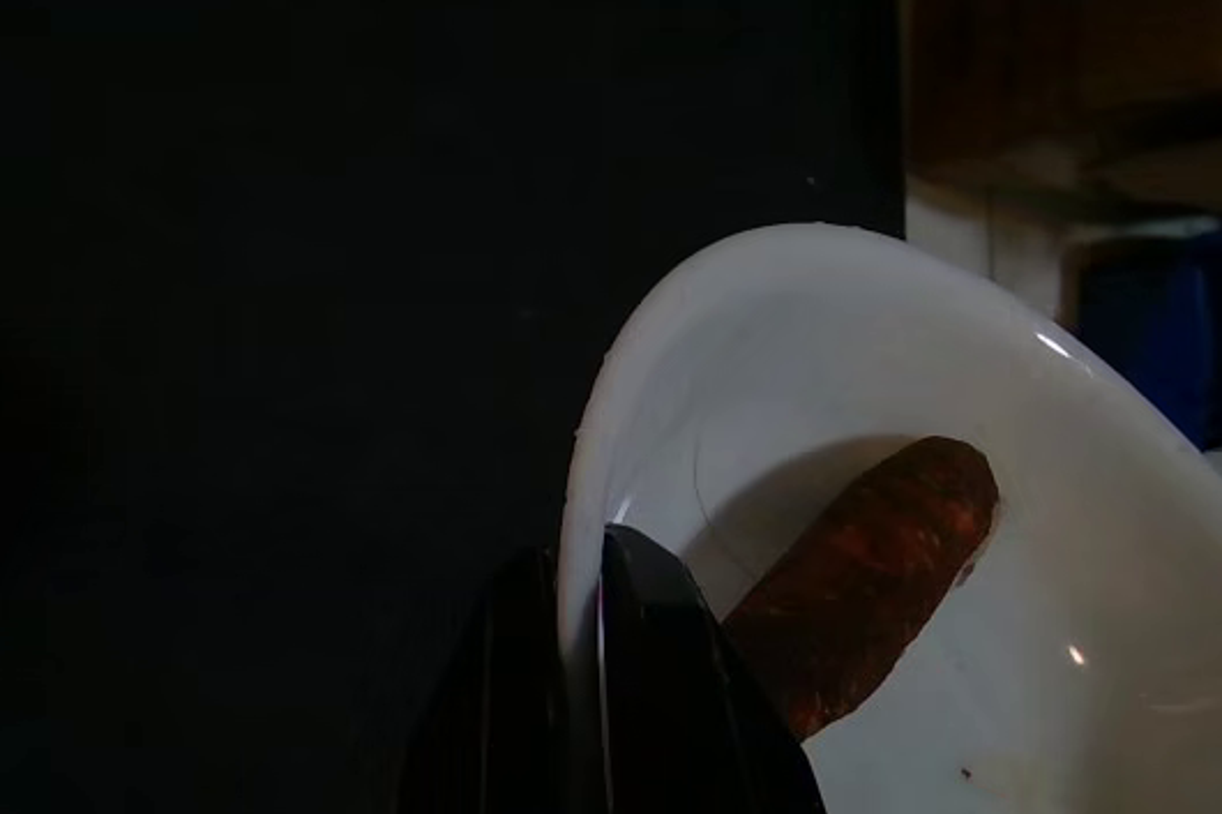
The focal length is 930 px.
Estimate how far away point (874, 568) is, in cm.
14.0
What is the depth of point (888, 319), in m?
0.150
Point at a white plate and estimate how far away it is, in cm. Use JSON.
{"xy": [955, 805], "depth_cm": 14.7}
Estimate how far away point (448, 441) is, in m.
0.662
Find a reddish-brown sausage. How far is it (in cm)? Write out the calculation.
Pixel: (861, 579)
Endpoints: (814, 524), (923, 626)
Apparent size = sqrt((923 - 814)**2 + (626 - 524)**2) = 149 px
Real size ~ 2.2 cm
Depth = focal length * real size / apparent size = 930 * 2.2 / 149 = 13.7 cm
